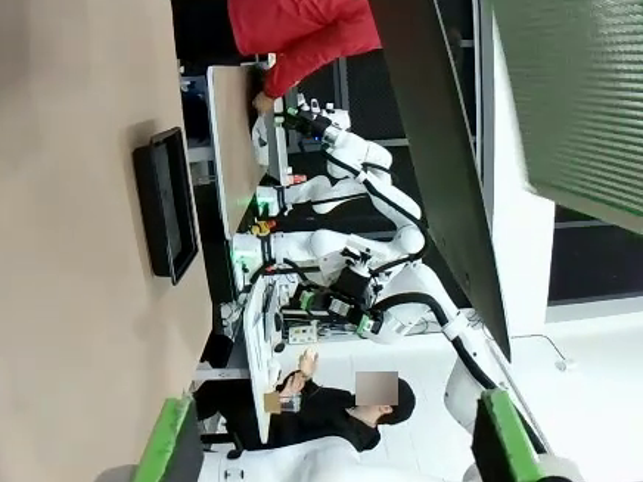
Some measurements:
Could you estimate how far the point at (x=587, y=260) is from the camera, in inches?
195.1 in
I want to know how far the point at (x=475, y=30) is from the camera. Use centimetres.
414.8 cm
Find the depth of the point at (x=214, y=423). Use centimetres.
237.7 cm
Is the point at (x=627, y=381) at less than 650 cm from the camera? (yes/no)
yes
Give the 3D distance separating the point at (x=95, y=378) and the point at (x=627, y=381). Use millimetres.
4729 mm
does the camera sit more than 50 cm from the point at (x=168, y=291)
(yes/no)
yes
